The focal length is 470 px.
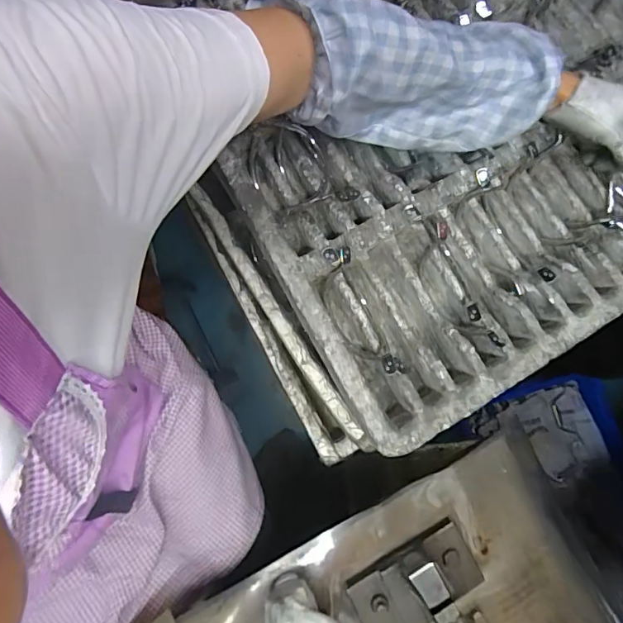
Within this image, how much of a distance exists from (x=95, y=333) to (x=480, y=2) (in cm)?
54.5

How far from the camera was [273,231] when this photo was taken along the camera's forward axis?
45.0 centimetres

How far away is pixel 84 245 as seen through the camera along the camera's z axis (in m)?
0.230

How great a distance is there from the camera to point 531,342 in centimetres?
45.8

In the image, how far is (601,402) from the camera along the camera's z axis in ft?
3.993

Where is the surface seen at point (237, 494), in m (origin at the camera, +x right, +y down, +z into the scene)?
(-0.095, 0.223, 0.658)

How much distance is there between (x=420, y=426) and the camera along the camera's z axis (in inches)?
17.42

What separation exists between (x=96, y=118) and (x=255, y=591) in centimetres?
53.6

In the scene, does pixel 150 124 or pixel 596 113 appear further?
pixel 596 113

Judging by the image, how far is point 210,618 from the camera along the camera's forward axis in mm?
566

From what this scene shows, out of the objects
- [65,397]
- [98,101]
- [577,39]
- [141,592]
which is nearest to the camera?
[98,101]

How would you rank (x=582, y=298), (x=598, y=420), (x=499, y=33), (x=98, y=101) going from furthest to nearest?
(x=598, y=420) → (x=582, y=298) → (x=499, y=33) → (x=98, y=101)

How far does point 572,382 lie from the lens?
4.023 feet

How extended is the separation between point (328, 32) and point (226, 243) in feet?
1.193

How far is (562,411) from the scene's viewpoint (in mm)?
1225

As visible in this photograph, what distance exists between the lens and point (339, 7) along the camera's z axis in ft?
0.991

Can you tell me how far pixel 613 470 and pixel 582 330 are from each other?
920 mm

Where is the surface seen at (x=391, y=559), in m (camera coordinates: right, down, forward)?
(0.083, 0.249, 0.551)

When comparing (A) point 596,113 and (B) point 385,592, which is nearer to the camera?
(A) point 596,113

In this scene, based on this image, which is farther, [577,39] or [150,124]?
[577,39]

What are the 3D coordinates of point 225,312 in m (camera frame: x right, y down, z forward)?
(-0.243, -0.013, 1.337)

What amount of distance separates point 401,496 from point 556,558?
183 mm

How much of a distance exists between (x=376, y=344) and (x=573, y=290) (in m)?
0.206
